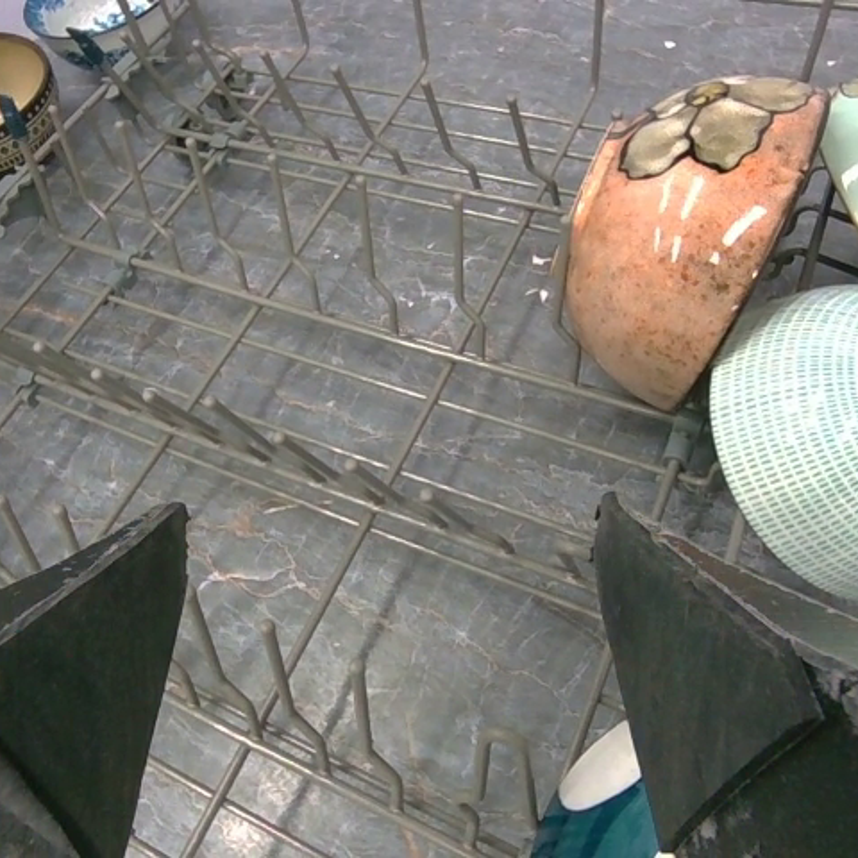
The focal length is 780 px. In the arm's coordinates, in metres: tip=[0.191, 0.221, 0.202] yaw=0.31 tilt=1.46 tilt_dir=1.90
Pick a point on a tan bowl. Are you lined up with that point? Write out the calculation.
Tan bowl: at (694, 183)
Where the gripper would land if lowered straight down: (475, 727)
Gap right in the image ≈ 0.091 m
Gap up in the image ≈ 0.134 m
Image right, in the arm's axes = (cos(yaw), sin(yaw)) = (cos(0.31), sin(0.31)) = (0.952, 0.305)
Image up, in the arm's axes = (-sin(yaw), cos(yaw)) = (-0.305, 0.952)
Move = gap right × image right + gap up × image up = 0.091 × (0.952, 0.305) + 0.134 × (-0.305, 0.952) = (0.046, 0.155) m
New position = tip + move = (0.191, 0.221) + (0.046, 0.155) = (0.237, 0.376) m
Length of the move = √(0.046² + 0.155²) = 0.162 m
Lined up (within 0.02 m)? 0.162 ≥ 0.02, so no
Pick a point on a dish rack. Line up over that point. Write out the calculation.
Dish rack: at (252, 338)
Where the gripper would land if lowered straight down: (475, 727)
Gap right in the image ≈ -0.111 m
Gap up in the image ≈ 0.209 m
Image right, in the arm's axes = (cos(yaw), sin(yaw)) = (cos(0.31), sin(0.31)) = (0.952, 0.305)
Image up, in the arm's axes = (-sin(yaw), cos(yaw)) = (-0.305, 0.952)
Move = gap right × image right + gap up × image up = -0.111 × (0.952, 0.305) + 0.209 × (-0.305, 0.952) = (-0.169, 0.165) m
New position = tip + move = (0.191, 0.221) + (-0.169, 0.165) = (0.022, 0.386) m
Length of the move = √((-0.169)² + 0.165²) = 0.236 m
Lined up before the move (within 0.02 m)? 0.236 ≥ 0.02, so no
